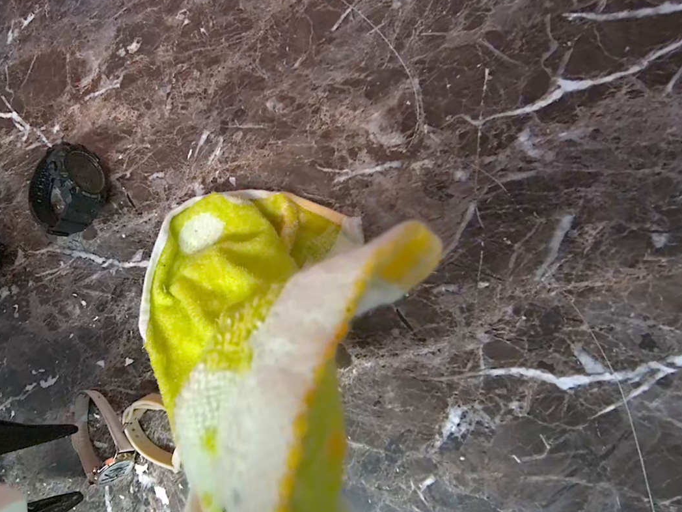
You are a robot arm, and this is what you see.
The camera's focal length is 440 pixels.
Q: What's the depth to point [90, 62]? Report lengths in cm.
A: I'd say 39.8 cm.
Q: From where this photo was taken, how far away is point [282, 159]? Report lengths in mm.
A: Roughly 343 mm from the viewpoint.
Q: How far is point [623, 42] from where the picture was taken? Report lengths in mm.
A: 318 mm or so.
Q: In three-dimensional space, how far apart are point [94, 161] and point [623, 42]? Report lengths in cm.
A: roughly 39.2 cm
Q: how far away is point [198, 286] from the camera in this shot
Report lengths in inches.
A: Roughly 11.8 in.
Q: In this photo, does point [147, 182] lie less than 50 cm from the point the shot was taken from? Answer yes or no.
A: yes
